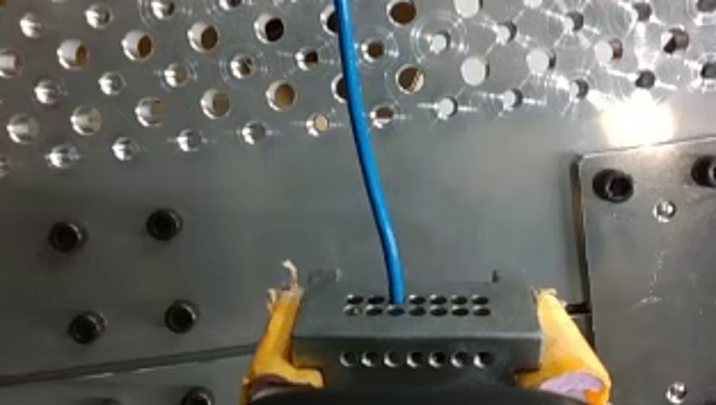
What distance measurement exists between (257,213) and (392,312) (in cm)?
11.2

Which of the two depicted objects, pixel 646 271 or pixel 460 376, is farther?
pixel 646 271

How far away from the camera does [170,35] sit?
21.4 centimetres

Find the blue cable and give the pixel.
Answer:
(360, 122)

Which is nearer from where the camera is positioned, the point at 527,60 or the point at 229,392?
the point at 527,60

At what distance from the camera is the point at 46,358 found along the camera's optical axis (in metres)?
0.231

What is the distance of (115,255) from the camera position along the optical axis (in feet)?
0.738

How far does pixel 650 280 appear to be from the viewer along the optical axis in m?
0.211

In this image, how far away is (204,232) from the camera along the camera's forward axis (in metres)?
0.222

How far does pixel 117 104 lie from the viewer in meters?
0.218

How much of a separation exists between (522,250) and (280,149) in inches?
3.26

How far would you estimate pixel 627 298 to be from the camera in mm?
213

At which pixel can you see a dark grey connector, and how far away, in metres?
(417, 310), 0.116 metres

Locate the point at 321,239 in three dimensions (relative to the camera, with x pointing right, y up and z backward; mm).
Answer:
(-12, -12, -220)

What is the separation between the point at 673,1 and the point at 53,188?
0.198 m

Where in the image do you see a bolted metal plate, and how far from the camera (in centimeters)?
(659, 273), 21.1 centimeters

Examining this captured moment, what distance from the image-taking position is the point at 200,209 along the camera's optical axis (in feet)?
0.725

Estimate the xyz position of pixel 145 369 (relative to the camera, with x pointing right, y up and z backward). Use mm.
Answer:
(-69, -55, -230)

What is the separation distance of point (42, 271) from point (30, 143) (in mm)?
41

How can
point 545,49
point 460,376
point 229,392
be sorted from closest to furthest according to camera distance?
1. point 460,376
2. point 545,49
3. point 229,392
